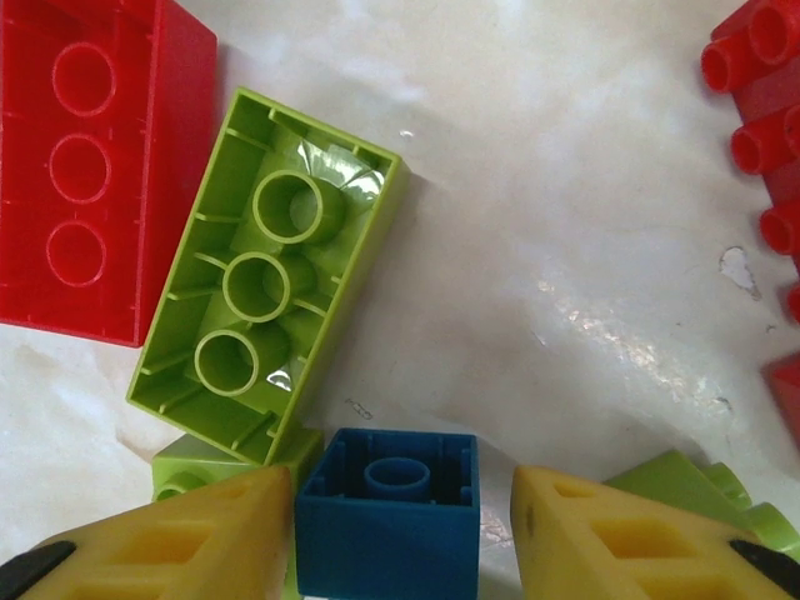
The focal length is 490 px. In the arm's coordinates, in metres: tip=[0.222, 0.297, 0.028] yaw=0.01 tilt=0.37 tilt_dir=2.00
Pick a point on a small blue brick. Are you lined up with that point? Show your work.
Small blue brick: pixel (388, 519)
Going straight down, the gripper lands at: (403, 491)
Offset right in the image ≈ -0.001 m
Offset up in the image ≈ 0.000 m
Image right, in the arm's axes = (cos(yaw), sin(yaw)) = (cos(0.01), sin(0.01)) = (1.000, 0.010)
Image up, in the arm's axes = (-sin(yaw), cos(yaw)) = (-0.010, 1.000)
Move = offset right * image right + offset up * image up = -0.001 * (1.000, 0.010) + 0.000 * (-0.010, 1.000) = (-0.001, 0.000) m
New position = tip + move = (0.222, 0.297) + (-0.001, 0.000) = (0.221, 0.297) m
Distance to move = sqrt((-0.001)^2 + 0.000^2) = 0.001 m
Lined up (within 0.02 m)? 0.001 < 0.02, so yes
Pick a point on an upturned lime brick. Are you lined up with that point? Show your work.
Upturned lime brick: pixel (265, 275)
Going straight down, the gripper lands at: (403, 491)
Offset right in the image ≈ -0.031 m
Offset up in the image ≈ 0.040 m
Image right, in the arm's axes = (cos(yaw), sin(yaw)) = (cos(0.01), sin(0.01)) = (1.000, 0.010)
Image up, in the arm's axes = (-sin(yaw), cos(yaw)) = (-0.010, 1.000)
Move = offset right * image right + offset up * image up = -0.031 * (1.000, 0.010) + 0.040 * (-0.010, 1.000) = (-0.031, 0.040) m
New position = tip + move = (0.222, 0.297) + (-0.031, 0.040) = (0.191, 0.337) m
Distance to move = sqrt((-0.031)^2 + 0.040^2) = 0.051 m
Lined up (within 0.02 m)? 0.051 >= 0.02, so no
